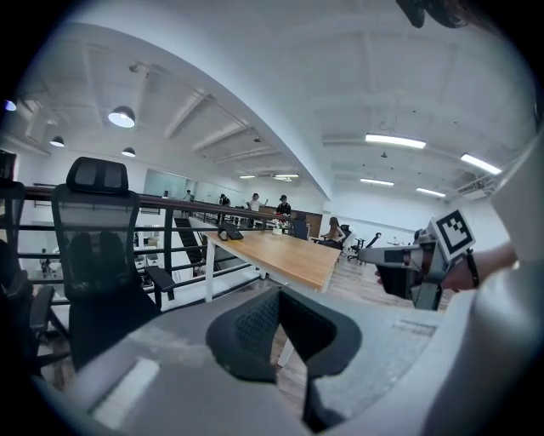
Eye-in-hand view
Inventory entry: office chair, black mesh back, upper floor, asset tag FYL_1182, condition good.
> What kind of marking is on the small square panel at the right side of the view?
It has a black-and-white blocky square pattern, like a fiducial marker.
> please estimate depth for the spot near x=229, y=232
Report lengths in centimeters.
Somewhere near 98 cm.
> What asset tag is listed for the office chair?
The office chair's asset tag is FYL_1182.
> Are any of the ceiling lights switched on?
Yes, several are lit.
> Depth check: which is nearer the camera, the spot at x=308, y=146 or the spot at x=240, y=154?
The spot at x=308, y=146.
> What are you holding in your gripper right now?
My gripper doesn't appear to be holding anything.
